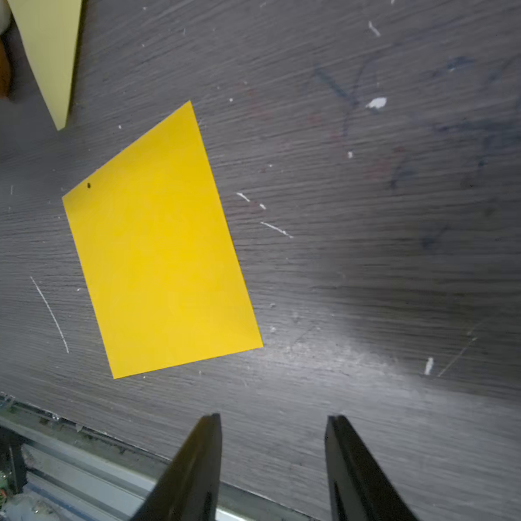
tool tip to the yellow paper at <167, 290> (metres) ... 0.137
